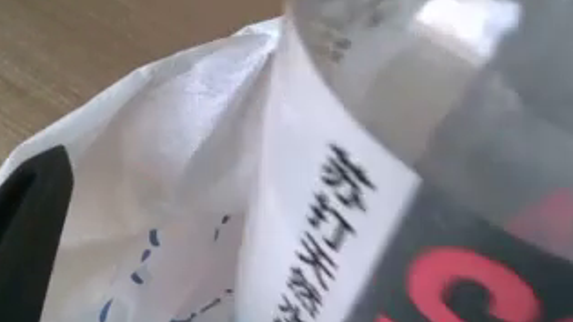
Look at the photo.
Question: Pick the nearer of point (215,15) and point (26,88).
Answer: The closer one is point (26,88).

Question: Pick the nearer of point (68,104) and point (31,13).
Answer: The closer one is point (68,104).

Question: how far away is point (215,15) from point (31,13)
In cm, please.
Answer: It's about 8.6 cm.

Question: Between point (106,66) and point (68,104), what's the distance in cm?
Answer: I'd say 2.8 cm.

Question: Kindly provide the distance between point (26,88) and point (20,20). In cm, please.
Answer: About 4.7 cm, straight-line.

